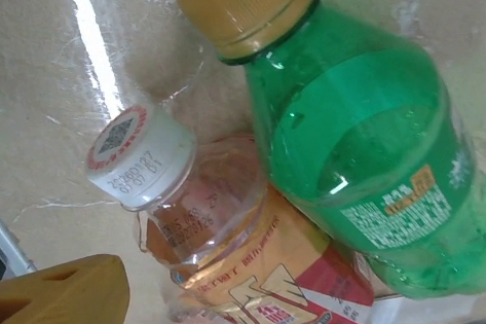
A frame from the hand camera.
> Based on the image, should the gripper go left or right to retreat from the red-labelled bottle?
right
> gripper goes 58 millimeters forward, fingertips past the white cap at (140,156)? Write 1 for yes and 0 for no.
1
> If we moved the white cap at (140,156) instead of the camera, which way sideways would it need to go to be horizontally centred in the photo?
right
